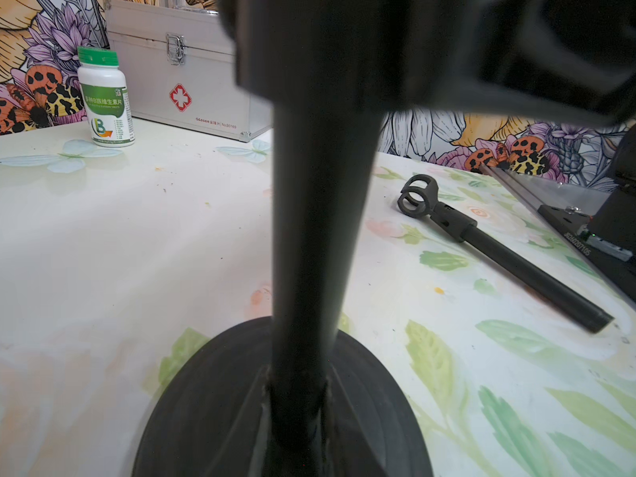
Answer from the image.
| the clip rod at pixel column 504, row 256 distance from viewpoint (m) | 0.258 |
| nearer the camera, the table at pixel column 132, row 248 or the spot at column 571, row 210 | table at pixel column 132, row 248 |
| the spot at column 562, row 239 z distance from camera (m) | 0.351 |
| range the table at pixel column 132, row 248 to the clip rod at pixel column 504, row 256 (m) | 0.319 |
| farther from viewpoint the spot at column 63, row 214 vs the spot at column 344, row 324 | spot at column 63, row 214 |
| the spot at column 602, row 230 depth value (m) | 0.322 |
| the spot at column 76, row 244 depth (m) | 0.189 |
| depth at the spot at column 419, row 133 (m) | 0.594 |
